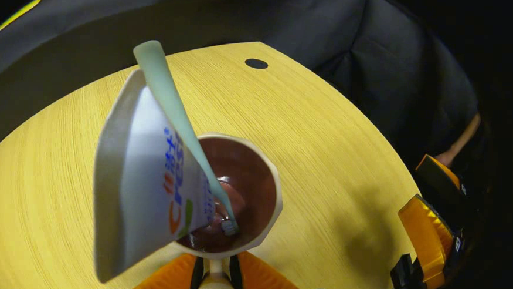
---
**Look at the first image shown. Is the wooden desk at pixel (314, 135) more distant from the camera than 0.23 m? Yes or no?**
yes

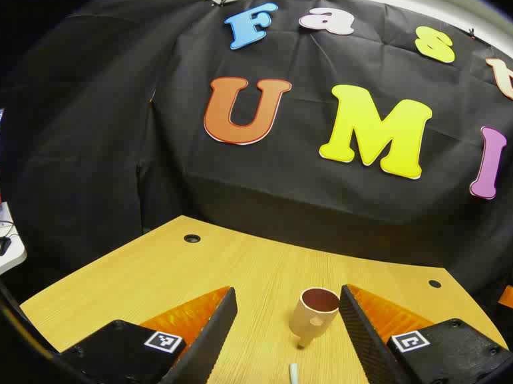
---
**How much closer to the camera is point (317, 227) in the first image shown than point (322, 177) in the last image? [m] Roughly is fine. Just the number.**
0.38

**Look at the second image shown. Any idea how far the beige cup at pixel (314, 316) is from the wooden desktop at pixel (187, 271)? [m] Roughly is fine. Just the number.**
0.28

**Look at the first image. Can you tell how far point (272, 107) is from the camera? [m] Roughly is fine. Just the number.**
0.31

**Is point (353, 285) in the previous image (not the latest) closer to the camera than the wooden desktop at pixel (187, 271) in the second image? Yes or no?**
yes

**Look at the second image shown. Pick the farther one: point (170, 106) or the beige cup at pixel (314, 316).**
point (170, 106)

